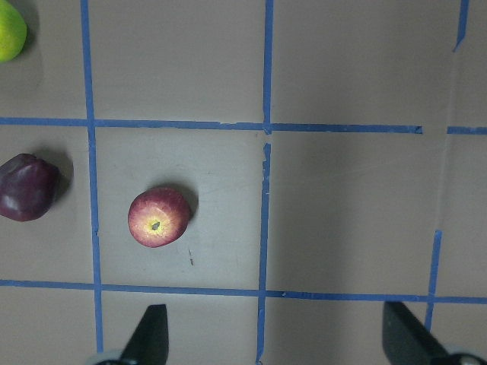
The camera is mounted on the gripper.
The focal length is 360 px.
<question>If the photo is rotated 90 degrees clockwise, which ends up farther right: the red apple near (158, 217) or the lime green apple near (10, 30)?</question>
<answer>the lime green apple</answer>
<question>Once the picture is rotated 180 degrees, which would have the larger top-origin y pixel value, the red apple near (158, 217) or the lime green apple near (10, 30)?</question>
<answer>the lime green apple</answer>
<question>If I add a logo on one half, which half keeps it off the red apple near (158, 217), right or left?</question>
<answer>right</answer>
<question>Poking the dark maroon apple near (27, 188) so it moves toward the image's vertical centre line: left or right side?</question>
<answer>left</answer>
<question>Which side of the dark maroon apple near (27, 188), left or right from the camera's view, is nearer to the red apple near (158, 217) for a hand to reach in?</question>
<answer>right</answer>
